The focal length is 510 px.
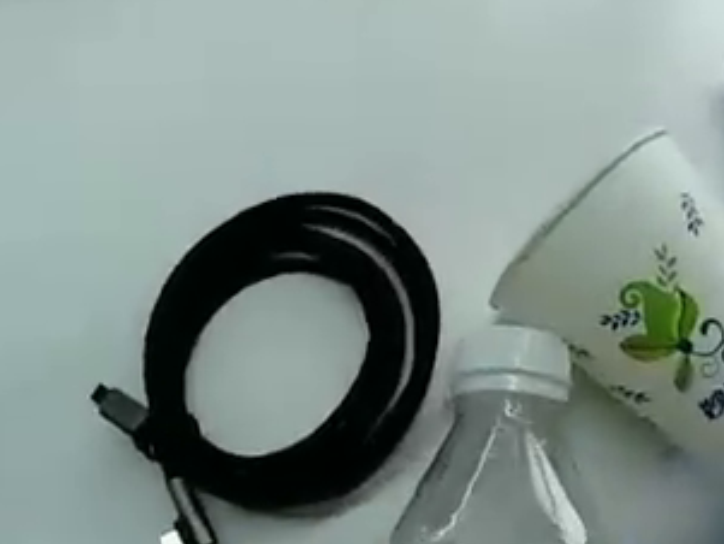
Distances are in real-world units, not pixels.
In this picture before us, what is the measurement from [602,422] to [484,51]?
7.39 inches

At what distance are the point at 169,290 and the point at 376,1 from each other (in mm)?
202

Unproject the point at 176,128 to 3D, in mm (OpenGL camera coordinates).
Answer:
(-93, 72, -234)

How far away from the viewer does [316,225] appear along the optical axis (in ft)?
0.607

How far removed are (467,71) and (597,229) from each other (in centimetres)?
14.7

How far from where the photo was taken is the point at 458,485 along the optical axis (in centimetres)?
9.9

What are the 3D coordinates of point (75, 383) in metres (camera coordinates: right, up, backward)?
(-0.115, -0.037, -0.175)

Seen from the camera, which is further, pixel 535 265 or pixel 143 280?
pixel 143 280

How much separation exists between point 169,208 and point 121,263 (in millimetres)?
31

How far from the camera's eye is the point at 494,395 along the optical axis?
0.112m

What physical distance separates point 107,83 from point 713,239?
0.315 m

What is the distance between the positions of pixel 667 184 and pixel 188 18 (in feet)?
0.989

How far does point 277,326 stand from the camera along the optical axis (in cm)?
17.4

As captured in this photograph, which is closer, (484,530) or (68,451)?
(484,530)

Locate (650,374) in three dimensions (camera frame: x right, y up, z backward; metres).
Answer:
(0.073, -0.025, -0.112)

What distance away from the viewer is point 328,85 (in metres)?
0.235

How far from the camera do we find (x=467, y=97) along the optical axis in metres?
0.221

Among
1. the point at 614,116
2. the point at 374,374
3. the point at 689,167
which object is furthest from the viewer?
the point at 614,116

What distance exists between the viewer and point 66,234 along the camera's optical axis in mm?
213

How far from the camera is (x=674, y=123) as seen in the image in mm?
206

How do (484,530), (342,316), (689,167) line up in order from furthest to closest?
(342,316), (689,167), (484,530)

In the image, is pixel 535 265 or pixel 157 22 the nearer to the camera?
pixel 535 265

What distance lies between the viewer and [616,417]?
0.473 feet
